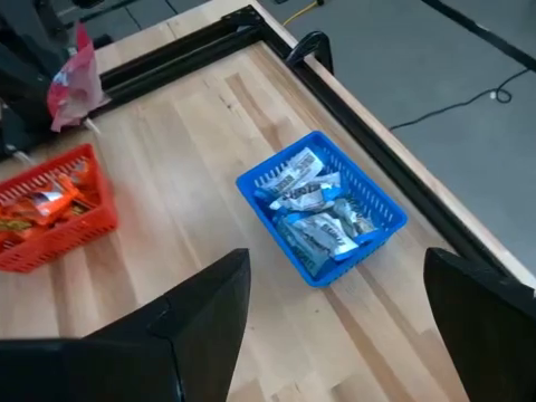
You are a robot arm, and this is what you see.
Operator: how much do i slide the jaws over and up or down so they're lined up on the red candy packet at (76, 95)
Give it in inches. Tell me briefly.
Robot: Adjust 6.3 inches to the left and 1.5 inches up.
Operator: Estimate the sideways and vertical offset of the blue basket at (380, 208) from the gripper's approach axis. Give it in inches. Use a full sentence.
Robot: Move the gripper 2.4 inches to the right and 3.2 inches down.
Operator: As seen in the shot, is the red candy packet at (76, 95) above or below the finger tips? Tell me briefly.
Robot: The red candy packet at (76, 95) appears above the finger tips in the shot.
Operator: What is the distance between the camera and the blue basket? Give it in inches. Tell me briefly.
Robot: Its depth is about 14.6 inches.
